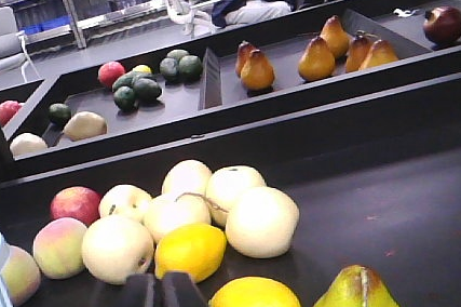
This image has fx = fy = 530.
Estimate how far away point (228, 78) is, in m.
1.354
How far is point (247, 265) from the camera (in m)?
0.610
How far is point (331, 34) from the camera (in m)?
1.207
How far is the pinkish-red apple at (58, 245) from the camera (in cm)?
71.2
